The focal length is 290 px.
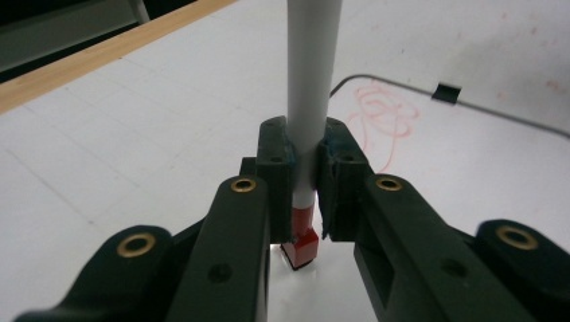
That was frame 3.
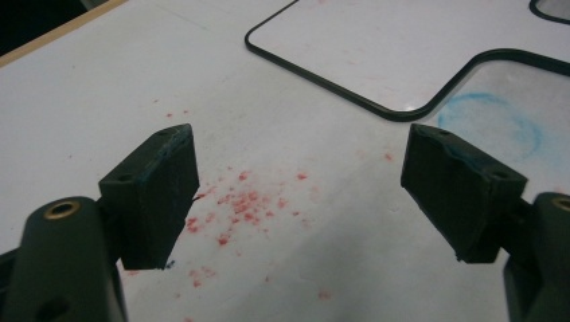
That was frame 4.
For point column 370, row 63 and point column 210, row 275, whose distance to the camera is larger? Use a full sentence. Depth comparison of point column 370, row 63 and point column 210, row 275: the farther is point column 370, row 63.
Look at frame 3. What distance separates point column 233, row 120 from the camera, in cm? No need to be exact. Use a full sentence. The z-distance from the camera to point column 233, row 120 is 21 cm.
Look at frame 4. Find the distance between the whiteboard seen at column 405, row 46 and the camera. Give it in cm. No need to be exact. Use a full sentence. The whiteboard seen at column 405, row 46 sits 19 cm from the camera.
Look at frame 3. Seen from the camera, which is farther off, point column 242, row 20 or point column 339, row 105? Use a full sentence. Depth comparison of point column 242, row 20 and point column 339, row 105: the farther is point column 242, row 20.
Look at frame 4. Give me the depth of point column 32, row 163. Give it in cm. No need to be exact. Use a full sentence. The depth of point column 32, row 163 is 20 cm.
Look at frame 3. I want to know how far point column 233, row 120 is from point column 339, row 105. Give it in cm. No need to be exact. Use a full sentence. From point column 233, row 120 to point column 339, row 105 it is 8 cm.
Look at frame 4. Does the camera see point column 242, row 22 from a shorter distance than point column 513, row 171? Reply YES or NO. NO
